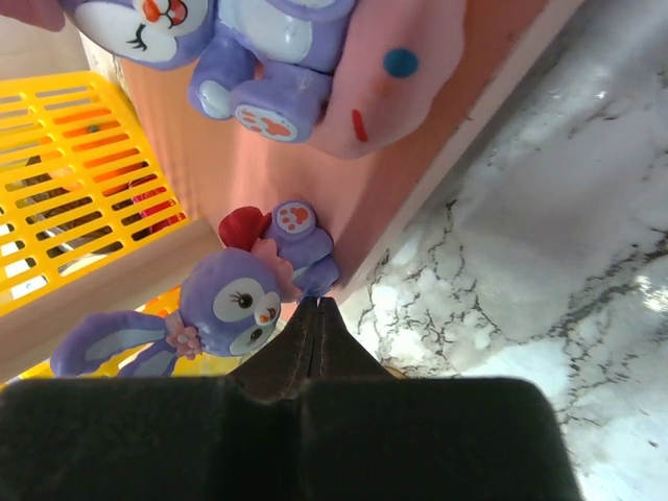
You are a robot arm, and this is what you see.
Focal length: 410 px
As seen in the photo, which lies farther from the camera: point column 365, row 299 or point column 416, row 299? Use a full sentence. Comparing how far point column 365, row 299 and point column 416, row 299 are from the camera, the farther is point column 365, row 299.
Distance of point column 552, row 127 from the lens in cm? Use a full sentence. Looking through the camera, point column 552, row 127 is about 9.6 cm away.
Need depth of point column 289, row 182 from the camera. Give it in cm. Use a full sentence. In camera coordinates, point column 289, row 182 has a depth of 14.3 cm.
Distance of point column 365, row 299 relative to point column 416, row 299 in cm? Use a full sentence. Point column 416, row 299 and point column 365, row 299 sit about 3.9 cm from each other.
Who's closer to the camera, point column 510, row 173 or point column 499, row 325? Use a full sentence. Of point column 510, row 173 and point column 499, row 325, nearest the camera position is point column 510, row 173.
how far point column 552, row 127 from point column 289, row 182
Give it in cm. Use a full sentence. Taking depth into account, point column 552, row 127 and point column 289, row 182 are 8.2 cm apart.
